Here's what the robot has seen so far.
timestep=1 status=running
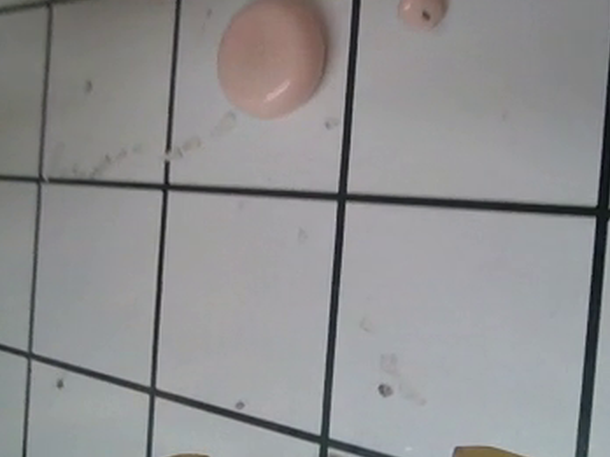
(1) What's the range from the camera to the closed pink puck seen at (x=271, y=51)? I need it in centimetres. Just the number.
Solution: 27.9
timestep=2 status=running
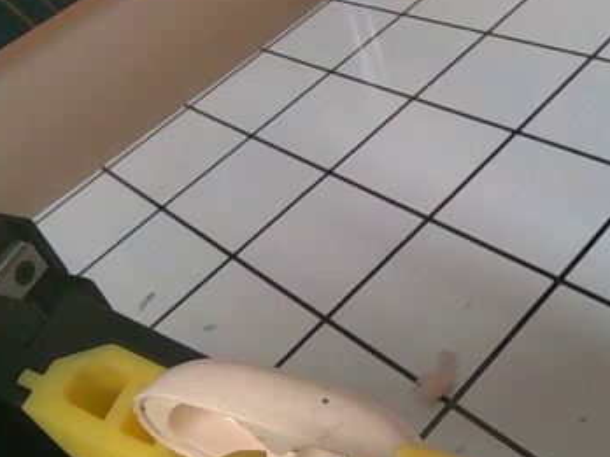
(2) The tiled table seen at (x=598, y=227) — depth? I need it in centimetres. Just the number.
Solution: 41.8
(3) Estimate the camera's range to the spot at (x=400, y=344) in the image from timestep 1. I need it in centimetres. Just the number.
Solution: 26.4
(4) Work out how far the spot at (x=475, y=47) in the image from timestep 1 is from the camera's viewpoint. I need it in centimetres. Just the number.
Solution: 25.0
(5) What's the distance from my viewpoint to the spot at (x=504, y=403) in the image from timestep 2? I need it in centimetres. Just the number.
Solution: 35.6
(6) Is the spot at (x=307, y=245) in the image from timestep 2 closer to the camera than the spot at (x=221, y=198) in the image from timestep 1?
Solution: no
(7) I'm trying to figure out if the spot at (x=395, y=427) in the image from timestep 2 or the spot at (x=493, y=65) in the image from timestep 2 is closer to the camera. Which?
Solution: spot at (x=395, y=427) in the image from timestep 2
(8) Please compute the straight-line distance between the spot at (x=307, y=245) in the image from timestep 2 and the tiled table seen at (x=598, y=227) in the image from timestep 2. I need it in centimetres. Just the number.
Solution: 18.9
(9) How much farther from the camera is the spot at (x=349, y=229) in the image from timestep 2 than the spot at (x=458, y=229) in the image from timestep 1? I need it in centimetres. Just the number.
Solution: 22.9
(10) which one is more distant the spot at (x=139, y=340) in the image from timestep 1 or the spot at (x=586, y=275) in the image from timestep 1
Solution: spot at (x=139, y=340) in the image from timestep 1
